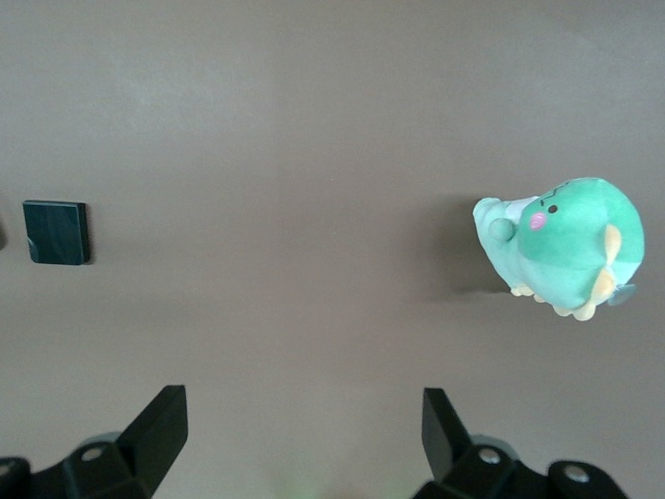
The z-distance from the camera to point (228, 456) is 62.8 cm.
The depth of point (511, 189) is 51.4 cm.
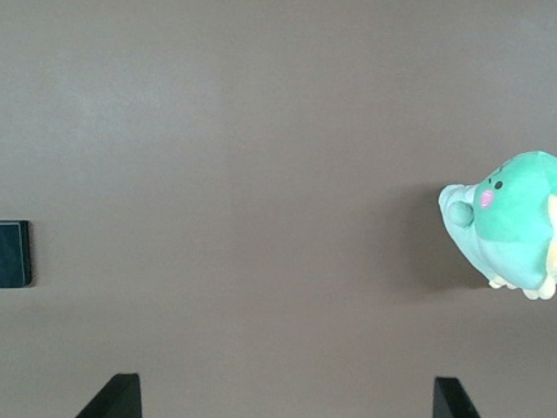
The z-distance from the camera to point (71, 387) is 67.2 cm.
The depth of point (311, 229) is 61.1 cm.
